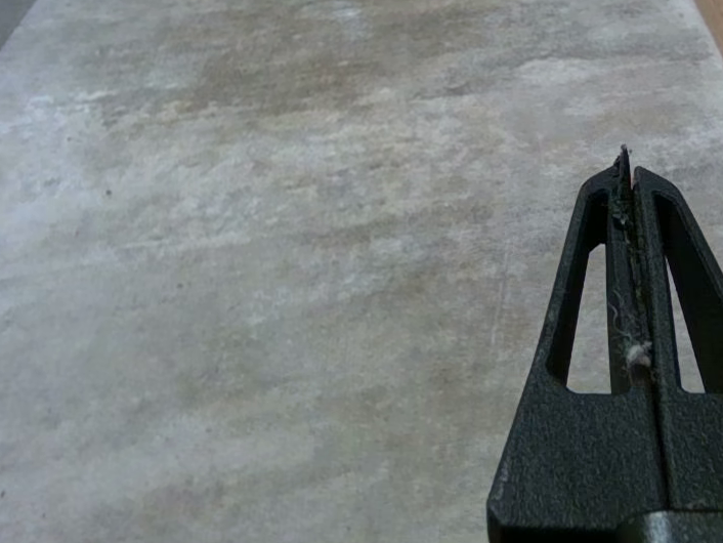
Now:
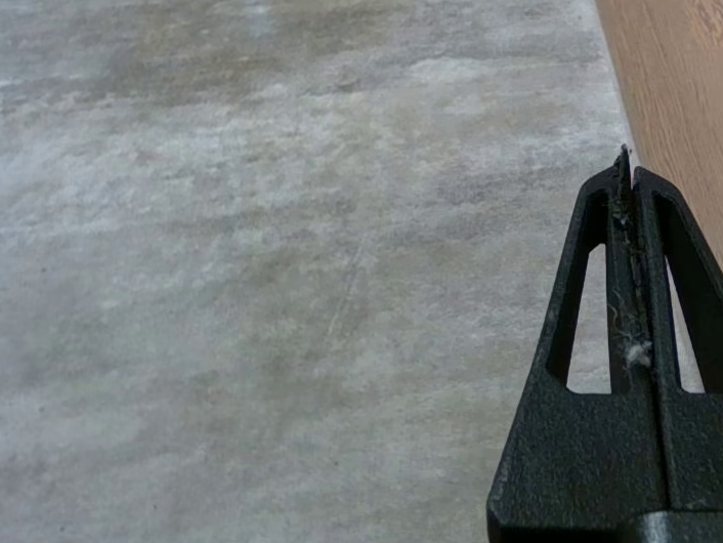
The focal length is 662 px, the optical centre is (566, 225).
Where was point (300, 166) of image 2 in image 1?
[426, 172]
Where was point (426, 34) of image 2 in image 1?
[527, 34]
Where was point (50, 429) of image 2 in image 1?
[221, 451]
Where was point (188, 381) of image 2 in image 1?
[355, 397]
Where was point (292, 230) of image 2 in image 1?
[431, 238]
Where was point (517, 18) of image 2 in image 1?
[617, 17]
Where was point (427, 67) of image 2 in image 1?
[536, 68]
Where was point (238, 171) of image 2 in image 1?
[361, 179]
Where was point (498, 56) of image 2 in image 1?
[606, 56]
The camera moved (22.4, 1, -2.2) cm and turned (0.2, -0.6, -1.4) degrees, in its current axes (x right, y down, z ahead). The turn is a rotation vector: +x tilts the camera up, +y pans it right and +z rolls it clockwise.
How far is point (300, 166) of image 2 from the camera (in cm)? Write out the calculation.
In image 1: (426, 172)
Lens distortion: small
Corrected for the turn = (426, 172) rotated by (-0.2, 0.6, 1.4) degrees = (435, 171)
Parallax in x = 435 - 300 = 135 px
Pixels from centre = 435 - 566 = -131 px
Depth = (focal length * move right - pixels from centre * move ahead) / parallax = (662 * 22.4 - (-131) * (-2.2)) / 135 = (14828.8 - 288.2) / 135 = 14540.6 / 135 = 107.7 cm
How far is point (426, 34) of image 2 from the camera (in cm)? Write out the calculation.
In image 1: (527, 34)
Lens distortion: small
Corrected for the turn = (527, 34) rotated by (-0.2, 0.6, 1.4) degrees = (539, 36)
Parallax in x = 539 - 426 = 113 px
Pixels from centre = 539 - 566 = -27 px
Depth = (focal length * move right - pixels from centre * move ahead) / parallax = (662 * 22.4 - (-27) * (-2.2)) / 113 = (14828.8 - 59.4) / 113 = 14769.4 / 113 = 130.7 cm
